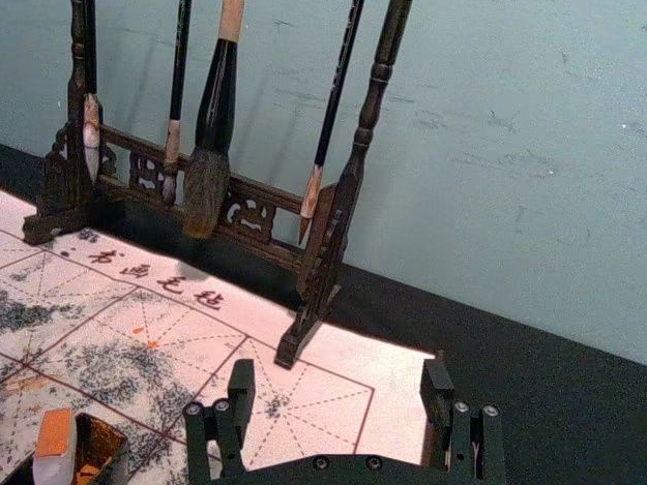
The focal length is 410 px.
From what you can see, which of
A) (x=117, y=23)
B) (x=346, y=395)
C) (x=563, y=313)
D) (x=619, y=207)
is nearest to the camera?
(x=346, y=395)

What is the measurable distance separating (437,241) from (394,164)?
0.09 m

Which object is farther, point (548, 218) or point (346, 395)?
point (548, 218)

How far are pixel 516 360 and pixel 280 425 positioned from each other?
0.726 feet

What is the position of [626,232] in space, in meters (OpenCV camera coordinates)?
(0.269, -0.009, 0.361)

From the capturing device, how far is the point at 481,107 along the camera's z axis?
1.181 feet

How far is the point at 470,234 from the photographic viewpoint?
1.311 feet

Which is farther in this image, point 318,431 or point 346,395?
point 346,395

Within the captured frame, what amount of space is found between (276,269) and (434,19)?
0.26 metres

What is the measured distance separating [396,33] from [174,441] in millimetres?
263

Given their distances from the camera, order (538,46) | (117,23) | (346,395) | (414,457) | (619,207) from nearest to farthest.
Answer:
(414,457) < (346,395) < (538,46) < (619,207) < (117,23)

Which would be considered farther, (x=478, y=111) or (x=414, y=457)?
(x=478, y=111)

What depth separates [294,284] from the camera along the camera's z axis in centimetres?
38.3

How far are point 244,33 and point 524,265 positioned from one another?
0.35 meters

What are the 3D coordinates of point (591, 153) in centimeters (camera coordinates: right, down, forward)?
(23.0, -7.6, 34.9)

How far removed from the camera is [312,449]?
236 mm

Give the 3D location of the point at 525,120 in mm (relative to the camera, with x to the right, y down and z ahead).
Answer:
(175, -106, 354)

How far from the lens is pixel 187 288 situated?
342 mm

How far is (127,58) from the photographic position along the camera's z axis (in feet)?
1.45

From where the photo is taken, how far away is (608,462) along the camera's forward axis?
0.905 ft

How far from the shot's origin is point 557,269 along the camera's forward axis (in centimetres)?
38.8

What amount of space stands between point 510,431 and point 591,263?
0.626 ft

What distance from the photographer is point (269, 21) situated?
38.7cm
